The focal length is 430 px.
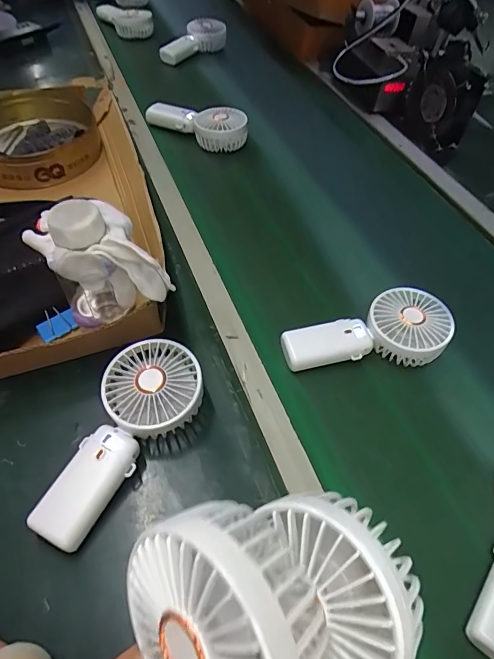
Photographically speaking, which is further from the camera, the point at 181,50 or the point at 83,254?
the point at 181,50

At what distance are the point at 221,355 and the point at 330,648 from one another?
11.95 inches

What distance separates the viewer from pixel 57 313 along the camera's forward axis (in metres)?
0.443

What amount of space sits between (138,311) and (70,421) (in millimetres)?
120

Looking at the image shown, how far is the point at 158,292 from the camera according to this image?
382 millimetres

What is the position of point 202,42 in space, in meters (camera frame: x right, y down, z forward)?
(-0.096, -0.627, 0.939)

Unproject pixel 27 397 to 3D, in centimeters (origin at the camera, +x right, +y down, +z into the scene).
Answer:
(-21.3, 6.5, 41.6)

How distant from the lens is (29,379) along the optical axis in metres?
0.427

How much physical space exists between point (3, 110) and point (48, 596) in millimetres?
643

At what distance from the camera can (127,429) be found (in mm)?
363

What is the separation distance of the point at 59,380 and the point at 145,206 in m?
0.283

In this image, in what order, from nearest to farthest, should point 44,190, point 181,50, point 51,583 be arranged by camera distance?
point 51,583 < point 44,190 < point 181,50

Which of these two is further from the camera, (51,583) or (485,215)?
(485,215)

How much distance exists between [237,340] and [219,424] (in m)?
0.107

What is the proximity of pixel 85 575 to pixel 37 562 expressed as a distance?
38mm

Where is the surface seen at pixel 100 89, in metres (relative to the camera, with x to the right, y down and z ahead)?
(-0.246, -0.401, 0.719)

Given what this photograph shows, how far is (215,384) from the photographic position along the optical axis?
0.427 m

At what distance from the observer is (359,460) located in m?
0.448

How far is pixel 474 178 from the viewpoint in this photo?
1019 millimetres

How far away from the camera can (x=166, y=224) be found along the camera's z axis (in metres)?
0.597

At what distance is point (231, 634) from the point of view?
17.1 cm

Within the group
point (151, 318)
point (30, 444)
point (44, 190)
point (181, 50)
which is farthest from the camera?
point (181, 50)

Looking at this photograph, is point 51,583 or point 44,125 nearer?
point 51,583
